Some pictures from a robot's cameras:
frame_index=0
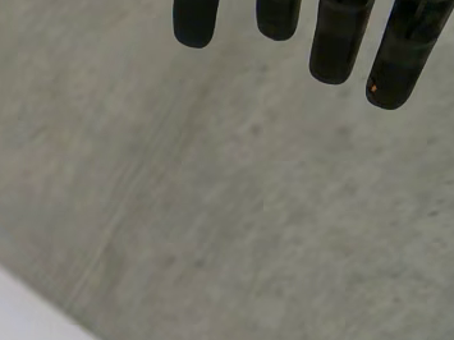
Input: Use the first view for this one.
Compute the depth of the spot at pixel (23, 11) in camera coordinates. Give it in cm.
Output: 73.9
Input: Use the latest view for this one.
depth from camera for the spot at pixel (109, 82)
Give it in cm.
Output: 70.0
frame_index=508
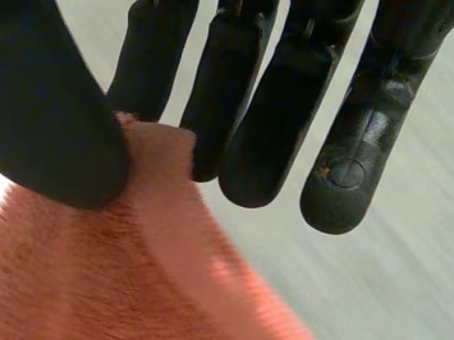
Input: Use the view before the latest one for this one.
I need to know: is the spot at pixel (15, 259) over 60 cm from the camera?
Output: yes
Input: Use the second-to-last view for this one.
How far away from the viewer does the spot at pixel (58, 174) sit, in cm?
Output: 70.5
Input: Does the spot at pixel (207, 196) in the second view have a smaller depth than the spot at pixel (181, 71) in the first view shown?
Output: yes
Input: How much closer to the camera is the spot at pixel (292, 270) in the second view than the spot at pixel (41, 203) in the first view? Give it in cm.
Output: 14.1
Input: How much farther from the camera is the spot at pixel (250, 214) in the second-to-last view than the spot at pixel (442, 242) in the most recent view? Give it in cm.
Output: 9.7
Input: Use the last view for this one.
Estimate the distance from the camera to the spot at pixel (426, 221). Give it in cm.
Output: 55.0
